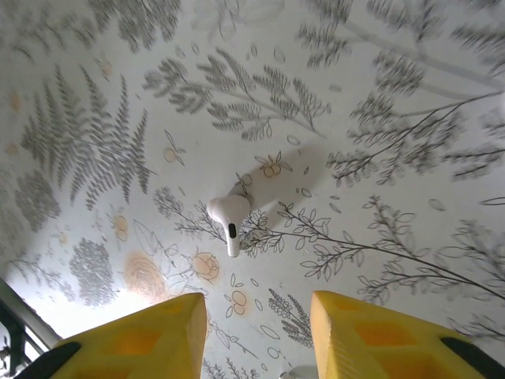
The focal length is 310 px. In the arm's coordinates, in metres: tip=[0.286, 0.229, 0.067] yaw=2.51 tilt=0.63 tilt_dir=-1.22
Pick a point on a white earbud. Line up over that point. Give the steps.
White earbud: pixel (229, 211)
Where the gripper would land: (317, 257)
Error right in the image: about -0.036 m
Error up in the image: about 0.021 m
Image right, in the arm's axes = (cos(yaw), sin(yaw)) = (cos(2.51), sin(2.51)) = (-0.807, 0.590)
Image up, in the arm's axes = (-sin(yaw), cos(yaw)) = (-0.590, -0.807)
Move = error right * image right + error up * image up = -0.036 * (-0.807, 0.590) + 0.021 * (-0.590, -0.807) = (0.017, -0.038) m
New position = tip + move = (0.286, 0.229) + (0.017, -0.038) = (0.303, 0.191) m
Length of the move = sqrt(0.017^2 + (-0.038)^2) = 0.042 m
Lined up before moving (within 0.02 m)? 0.042 >= 0.02, so no
